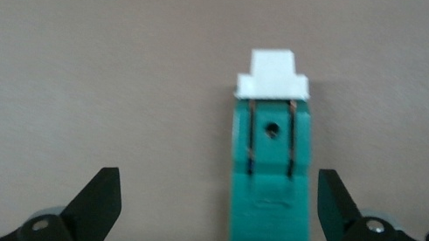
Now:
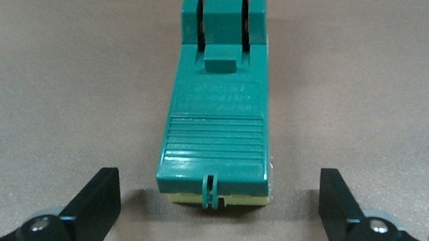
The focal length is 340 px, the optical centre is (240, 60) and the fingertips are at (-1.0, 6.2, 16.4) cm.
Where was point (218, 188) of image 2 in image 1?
out of view
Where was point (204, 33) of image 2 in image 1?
[252, 160]
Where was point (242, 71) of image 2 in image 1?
[287, 206]
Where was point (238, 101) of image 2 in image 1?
[284, 240]
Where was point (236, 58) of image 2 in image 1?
[281, 189]
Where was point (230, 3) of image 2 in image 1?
[276, 149]
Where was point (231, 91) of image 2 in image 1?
[279, 228]
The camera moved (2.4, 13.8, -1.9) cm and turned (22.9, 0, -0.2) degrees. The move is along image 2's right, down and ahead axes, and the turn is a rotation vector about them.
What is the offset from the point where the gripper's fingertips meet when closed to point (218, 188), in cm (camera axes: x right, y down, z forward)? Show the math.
Match in image 1: out of view, so can't triangulate
Depth by eye: about 12.7 cm
Right of the camera = (x - centre x) * depth / focal length = (218 - 240) * 12.7 / 340 = -0.8 cm
Down from the camera = (y - centre y) * depth / focal length = (188 - 60) * 12.7 / 340 = 4.8 cm
From the fingertips = (right, down, depth) - fingertips = (-0.8, 4.8, 12.7) - (-1.0, 6.2, 16.4) = (0.2, -1.4, -3.7) cm
Between the fingers? maybe
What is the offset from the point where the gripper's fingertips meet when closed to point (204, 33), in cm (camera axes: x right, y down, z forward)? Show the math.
Match in image 1: (252, 160)
Lens distortion: small
Without the rotation = (252, 160) rotated by (-22.9, 0, 0.2) degrees = (254, 338)
Disparity in y = 338 - 33 = 305 px
Pixels from centre = 338 - 60 = 278 px
Depth = (focal length * move down - pixels from centre * move ahead) / disparity = (340 * 13.8 - 278 * (-1.9)) / 305 = (4692 - (-528.2)) / 305 = 5220.2 / 305 = 17.1 cm
Right of the camera = (x - centre x) * depth / focal length = (204 - 240) * 17.1 / 340 = -1.8 cm
Down from the camera = (y - centre y) * depth / focal length = (33 - 60) * 17.1 / 340 = -1.4 cm
From the fingertips = (right, down, depth) - fingertips = (-1.8, -1.4, 17.1) - (-1.0, 6.2, 16.4) = (-0.8, -7.6, 0.7) cm
Between the fingers? no
